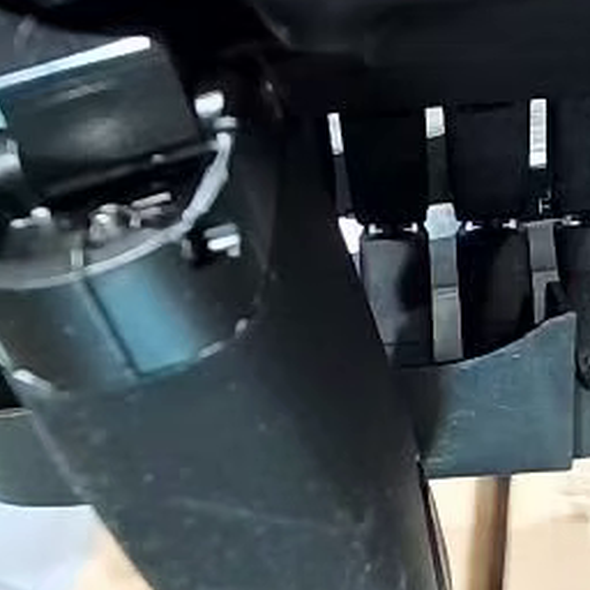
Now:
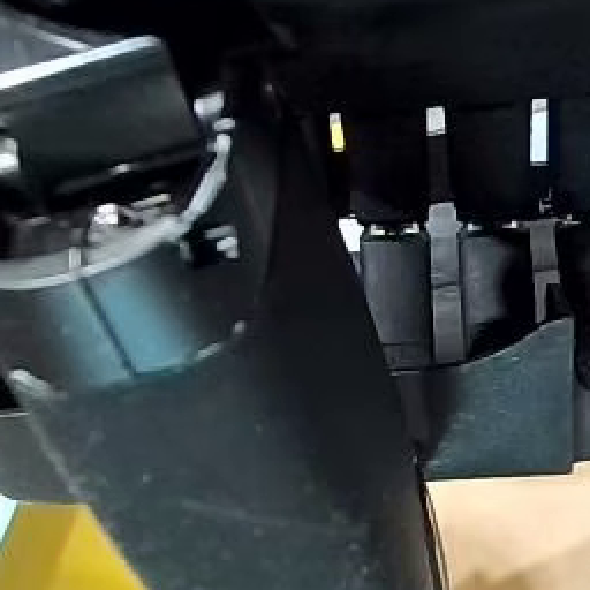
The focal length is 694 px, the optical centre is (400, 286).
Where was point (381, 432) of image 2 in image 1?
on the gripper
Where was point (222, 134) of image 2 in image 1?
on the gripper
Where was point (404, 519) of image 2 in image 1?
on the gripper
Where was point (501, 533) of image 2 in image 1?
out of view
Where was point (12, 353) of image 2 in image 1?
on the gripper
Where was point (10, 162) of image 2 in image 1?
on the gripper
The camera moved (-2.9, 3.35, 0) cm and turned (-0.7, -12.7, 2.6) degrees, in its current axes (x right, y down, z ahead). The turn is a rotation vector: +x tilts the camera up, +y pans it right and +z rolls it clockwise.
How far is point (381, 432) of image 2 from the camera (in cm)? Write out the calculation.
In image 1: it moves with the camera, so can't triangulate
Depth by eye: about 7.1 cm
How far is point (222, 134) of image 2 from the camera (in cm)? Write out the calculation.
In image 1: it moves with the camera, so can't triangulate
Depth by eye: about 5.5 cm
